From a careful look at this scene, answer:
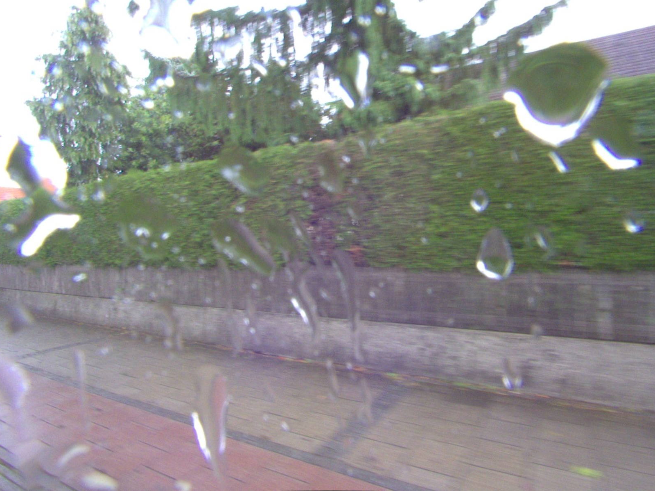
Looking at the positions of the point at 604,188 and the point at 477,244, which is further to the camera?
the point at 477,244

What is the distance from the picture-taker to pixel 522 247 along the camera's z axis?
361 cm

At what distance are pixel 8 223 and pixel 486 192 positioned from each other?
10.7 m

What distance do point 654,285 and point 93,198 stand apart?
26.3 feet

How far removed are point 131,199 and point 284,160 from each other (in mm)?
3085

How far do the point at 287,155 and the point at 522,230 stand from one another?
9.44ft

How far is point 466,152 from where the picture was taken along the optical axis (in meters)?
3.88

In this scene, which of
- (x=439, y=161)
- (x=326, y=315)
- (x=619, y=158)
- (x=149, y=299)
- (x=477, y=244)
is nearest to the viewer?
(x=619, y=158)

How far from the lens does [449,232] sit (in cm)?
390

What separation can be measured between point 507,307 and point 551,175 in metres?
1.19

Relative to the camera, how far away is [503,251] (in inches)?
144

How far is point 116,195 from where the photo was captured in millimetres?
6862

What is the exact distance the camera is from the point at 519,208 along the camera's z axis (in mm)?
3595

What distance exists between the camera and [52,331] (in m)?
6.82

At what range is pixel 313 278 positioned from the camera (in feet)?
15.7

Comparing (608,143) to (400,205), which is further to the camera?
(400,205)

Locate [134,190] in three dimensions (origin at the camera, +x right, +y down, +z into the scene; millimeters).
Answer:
(-3141, -862, 6555)

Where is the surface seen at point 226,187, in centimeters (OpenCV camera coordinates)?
(-136, -75, 541)

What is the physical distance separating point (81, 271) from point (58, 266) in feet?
2.96

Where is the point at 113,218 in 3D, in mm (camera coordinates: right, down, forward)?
(-3625, -441, 6843)

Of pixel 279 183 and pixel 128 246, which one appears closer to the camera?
pixel 279 183

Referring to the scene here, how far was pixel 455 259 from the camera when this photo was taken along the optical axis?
3937mm

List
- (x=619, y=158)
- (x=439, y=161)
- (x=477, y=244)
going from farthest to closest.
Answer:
1. (x=439, y=161)
2. (x=477, y=244)
3. (x=619, y=158)
